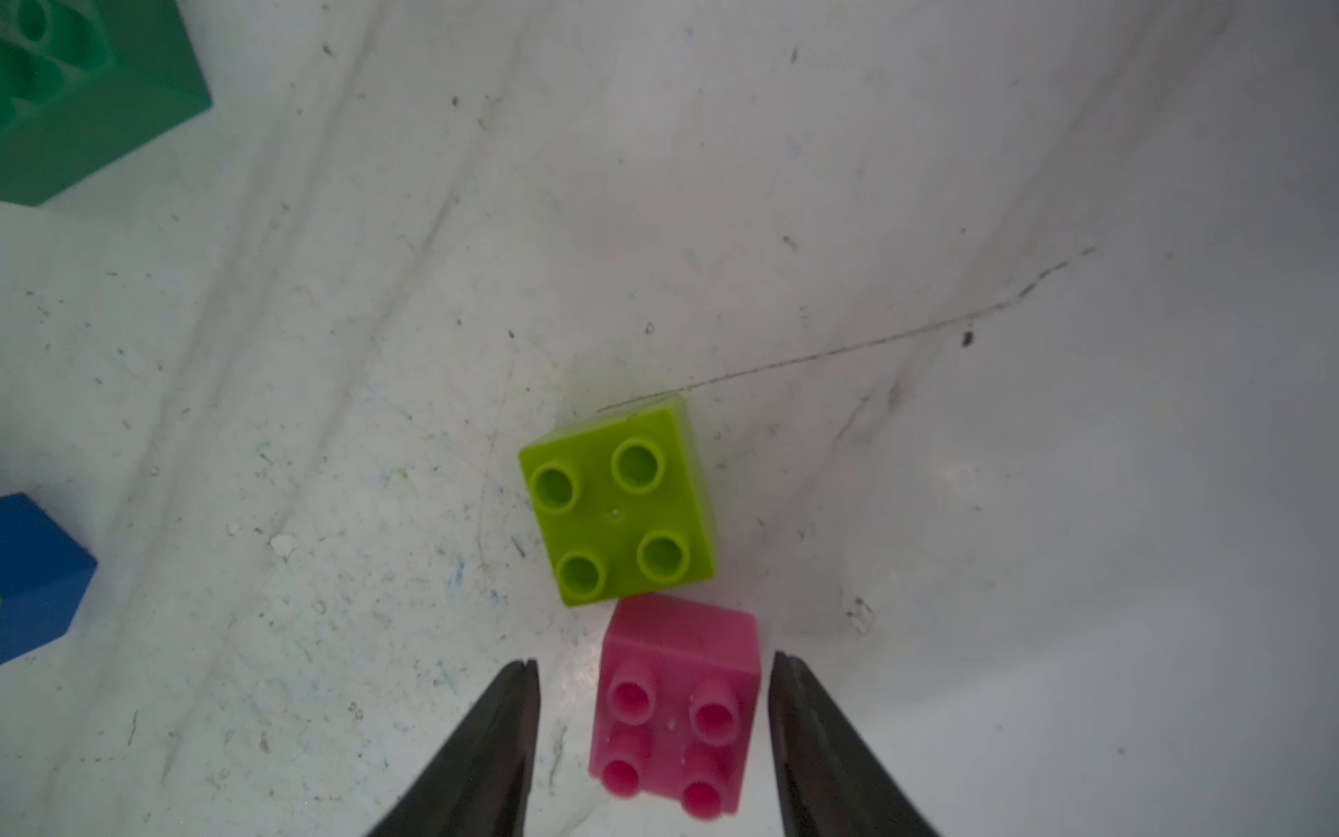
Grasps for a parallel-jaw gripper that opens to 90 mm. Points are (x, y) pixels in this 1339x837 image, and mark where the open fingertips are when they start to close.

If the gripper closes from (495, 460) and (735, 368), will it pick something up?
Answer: Yes

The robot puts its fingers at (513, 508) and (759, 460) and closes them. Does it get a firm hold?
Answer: Yes

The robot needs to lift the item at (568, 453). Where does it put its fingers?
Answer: [[517, 519], [756, 458]]

